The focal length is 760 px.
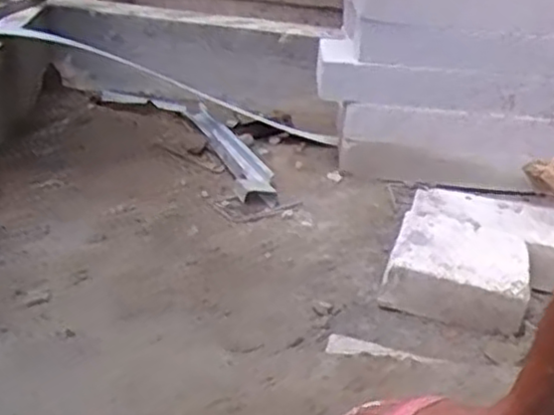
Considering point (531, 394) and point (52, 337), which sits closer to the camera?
point (531, 394)

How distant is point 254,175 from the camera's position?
1754mm

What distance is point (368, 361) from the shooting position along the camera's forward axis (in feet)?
3.330

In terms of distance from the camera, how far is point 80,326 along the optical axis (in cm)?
116.4

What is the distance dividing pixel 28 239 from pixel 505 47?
43.58 inches

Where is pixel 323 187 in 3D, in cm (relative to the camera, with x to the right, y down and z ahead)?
(10.9, -4.6, 177.7)

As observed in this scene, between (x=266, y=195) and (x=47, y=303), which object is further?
(x=266, y=195)

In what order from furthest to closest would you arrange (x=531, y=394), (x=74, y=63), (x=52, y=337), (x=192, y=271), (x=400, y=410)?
(x=74, y=63), (x=192, y=271), (x=52, y=337), (x=400, y=410), (x=531, y=394)

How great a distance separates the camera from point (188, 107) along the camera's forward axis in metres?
2.035

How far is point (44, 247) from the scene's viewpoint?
1411 millimetres

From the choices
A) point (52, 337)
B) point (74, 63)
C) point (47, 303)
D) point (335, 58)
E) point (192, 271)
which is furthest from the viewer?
point (74, 63)

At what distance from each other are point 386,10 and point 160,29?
2.392 feet

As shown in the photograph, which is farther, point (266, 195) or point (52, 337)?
point (266, 195)

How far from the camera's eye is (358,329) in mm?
1243

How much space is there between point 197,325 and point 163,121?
0.780 metres

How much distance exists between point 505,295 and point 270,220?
1.771 ft

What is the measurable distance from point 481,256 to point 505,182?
55.4cm

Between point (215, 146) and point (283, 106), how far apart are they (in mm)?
353

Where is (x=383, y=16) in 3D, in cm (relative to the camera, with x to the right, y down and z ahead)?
(23.9, -42.9, 170.9)

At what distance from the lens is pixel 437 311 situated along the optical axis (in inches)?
50.86

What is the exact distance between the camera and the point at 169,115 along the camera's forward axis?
192.9 centimetres

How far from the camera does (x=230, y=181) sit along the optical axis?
5.638 ft

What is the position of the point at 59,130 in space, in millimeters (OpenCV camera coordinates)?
(-492, -173, 1746)
